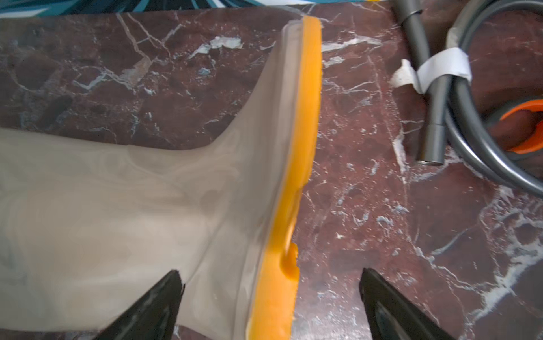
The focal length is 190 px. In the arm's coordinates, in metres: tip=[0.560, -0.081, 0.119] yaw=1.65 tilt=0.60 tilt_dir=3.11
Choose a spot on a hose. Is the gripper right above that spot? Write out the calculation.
Hose: at (453, 116)
Going straight down, the gripper lands at: (267, 259)
Error right in the picture: about 0.187 m
Error up in the picture: about 0.110 m
Picture right, in the arm's axes = (cos(yaw), sin(yaw)) = (cos(1.65), sin(1.65)) = (-0.079, 0.997)
Picture up, in the arm's axes = (-sin(yaw), cos(yaw)) = (-0.997, -0.079)
Move = error right * picture right + error up * picture up = 0.187 * (-0.079, 0.997) + 0.110 * (-0.997, -0.079) = (-0.124, 0.178) m
Goal = tip + move = (0.560, -0.081) + (-0.124, 0.178) = (0.436, 0.097) m
Length of the move = sqrt((-0.124)^2 + 0.178^2) = 0.217 m
Lined up (within 0.02 m)? 0.217 >= 0.02, so no
